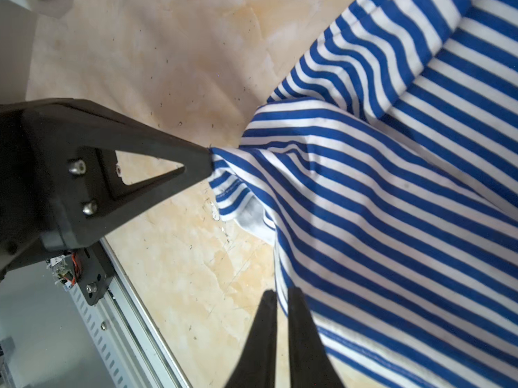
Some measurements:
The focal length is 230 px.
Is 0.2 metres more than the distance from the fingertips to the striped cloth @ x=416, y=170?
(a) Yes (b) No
(a) Yes
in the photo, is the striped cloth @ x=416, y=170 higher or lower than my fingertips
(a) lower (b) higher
(b) higher
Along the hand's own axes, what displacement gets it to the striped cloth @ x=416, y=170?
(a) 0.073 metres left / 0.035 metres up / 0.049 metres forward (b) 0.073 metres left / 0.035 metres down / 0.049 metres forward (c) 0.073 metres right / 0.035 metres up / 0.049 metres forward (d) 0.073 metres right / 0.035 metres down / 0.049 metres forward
(c) 0.073 metres right / 0.035 metres up / 0.049 metres forward
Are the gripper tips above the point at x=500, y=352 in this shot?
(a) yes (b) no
(a) yes
